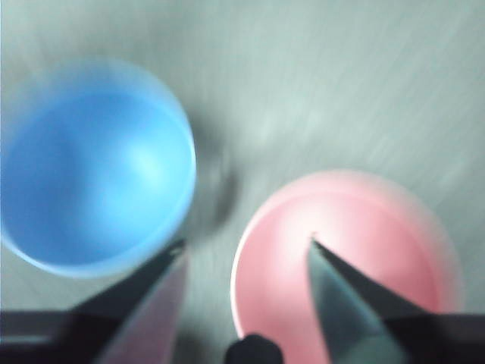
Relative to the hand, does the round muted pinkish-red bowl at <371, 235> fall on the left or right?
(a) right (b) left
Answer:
a
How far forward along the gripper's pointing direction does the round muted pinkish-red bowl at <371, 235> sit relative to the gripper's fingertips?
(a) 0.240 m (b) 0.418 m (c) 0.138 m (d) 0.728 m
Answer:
c
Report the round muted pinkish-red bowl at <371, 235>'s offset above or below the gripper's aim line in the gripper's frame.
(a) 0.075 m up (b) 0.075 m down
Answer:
b
